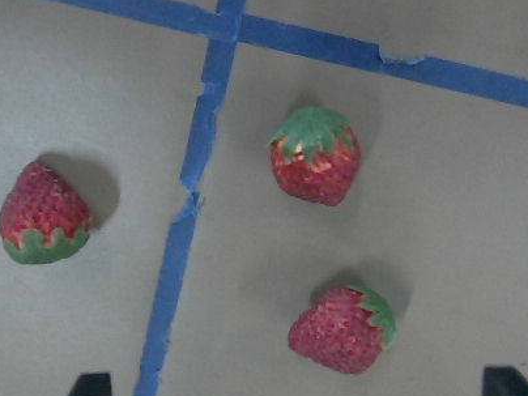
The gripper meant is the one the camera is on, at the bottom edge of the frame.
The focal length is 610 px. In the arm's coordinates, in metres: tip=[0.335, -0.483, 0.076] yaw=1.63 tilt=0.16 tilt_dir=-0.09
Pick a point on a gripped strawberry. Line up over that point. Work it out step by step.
Gripped strawberry: pixel (43, 218)
Going straight down, the gripper lands at: (284, 260)
Gap right in the image ≈ -0.082 m
Gap up in the image ≈ 0.029 m
Image right, in the arm's axes = (cos(yaw), sin(yaw)) = (cos(1.63), sin(1.63)) = (-0.059, 0.998)
Image up, in the arm's axes = (-sin(yaw), cos(yaw)) = (-0.998, -0.059)
Move = gap right · image right + gap up · image up = -0.082 · (-0.059, 0.998) + 0.029 · (-0.998, -0.059) = (-0.024, -0.084) m
New position = tip + move = (0.335, -0.483) + (-0.024, -0.084) = (0.311, -0.567) m
Length of the move = √((-0.024)² + (-0.084)²) = 0.087 m
Lined up before moving (within 0.02 m)? 0.087 ≥ 0.02, so no
